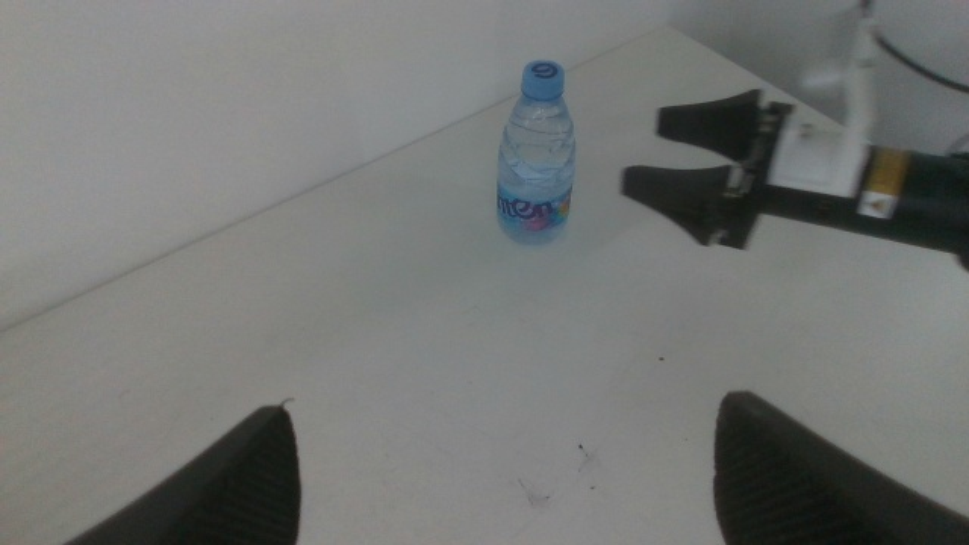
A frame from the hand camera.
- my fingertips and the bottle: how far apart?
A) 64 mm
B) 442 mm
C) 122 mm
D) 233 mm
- B)
